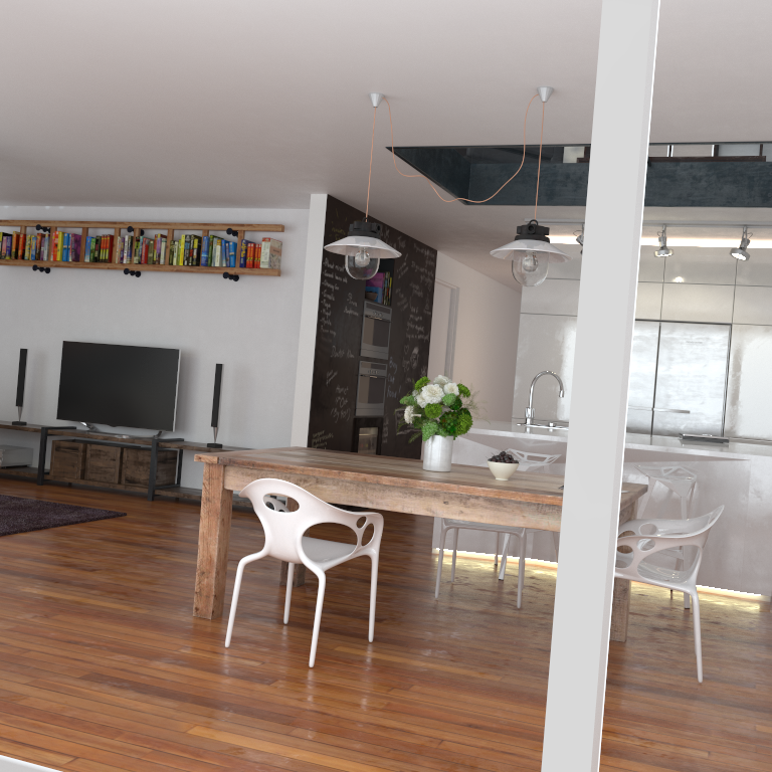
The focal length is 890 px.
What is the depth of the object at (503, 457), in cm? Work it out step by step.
Opposite edges: (487, 459), (518, 461)
Actual size ≈ 13.7 cm
Size in the image = √((518 - 487)² + (461 - 459)²) = 31 px
Depth = focal length × actual size / size in the image = 890 × 13.7 / 31 = 393.3 cm
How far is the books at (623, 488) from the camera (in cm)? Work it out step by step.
Opposite edges: (559, 487), (626, 487)
Actual size ≈ 29.0 cm
Size in the image = 626 - 559 = 67 px
Depth = focal length × actual size / size in the image = 890 × 29.0 / 67 = 385.2 cm
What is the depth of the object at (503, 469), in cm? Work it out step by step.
Opposite edges: (487, 464), (518, 465)
Actual size ≈ 14.0 cm
Size in the image = √((518 - 487)² + (465 - 464)²) = 31 px
Depth = focal length × actual size / size in the image = 890 × 14.0 / 31 = 401.9 cm
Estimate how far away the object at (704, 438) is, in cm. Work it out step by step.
Opposite edges: (679, 437), (729, 440)
Actual size ≈ 34.3 cm
Size in the image = √((729 - 679)² + (440 - 437)²) = 50 px
Depth = focal length × actual size / size in the image = 890 × 34.3 / 50 = 610.5 cm
